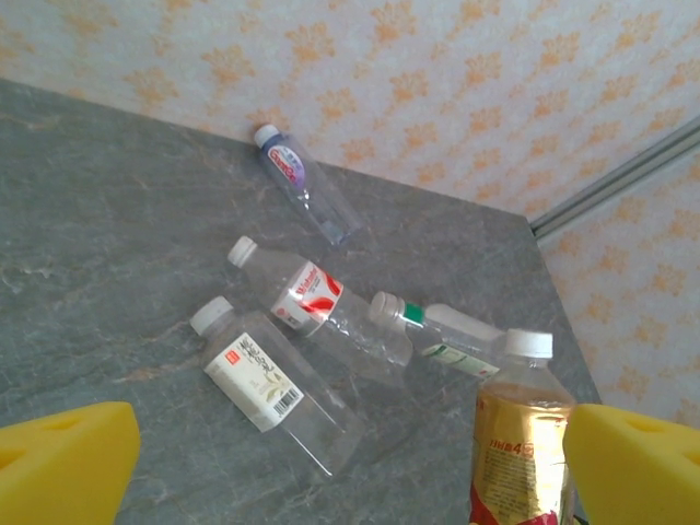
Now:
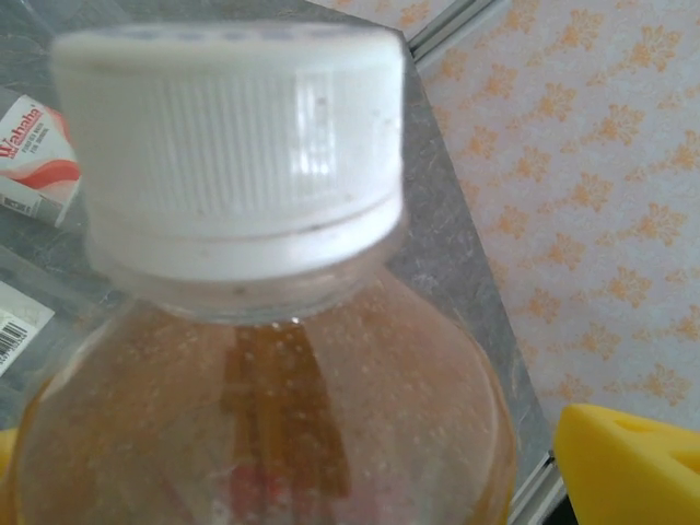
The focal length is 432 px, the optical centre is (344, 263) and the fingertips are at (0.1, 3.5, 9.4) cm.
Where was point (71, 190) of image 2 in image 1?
[326, 314]
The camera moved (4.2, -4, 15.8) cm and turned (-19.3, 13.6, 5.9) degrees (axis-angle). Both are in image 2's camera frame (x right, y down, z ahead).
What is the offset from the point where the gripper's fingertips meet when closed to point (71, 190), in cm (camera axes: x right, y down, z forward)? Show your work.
Same point in image 1: (326, 314)
Lens distortion: small
Corrected for the turn = (326, 314) rotated by (19.3, -13.6, -5.9) degrees = (216, 173)
Disparity in x = 216 − 71 = 145 px
Pixels from centre = 216 − 344 = -128 px
Depth = (focal length × move right − pixels from centre × move ahead) / disparity = (432 × 4.2 − (-128) × 15.8) / 145 = (1814.4 − (-2022.4)) / 145 = 3836.8 / 145 = 26.5 cm
Right of the camera ≈ -17.0 cm
Down from the camera ≈ -4.5 cm
Offset = (right, down, depth) − fingertips = (-17.0, -4.5, 26.5) − (0.1, 3.5, 9.4) = (-17.1, -8.0, 17.1) cm
Would closing now pinch that exact spot? no
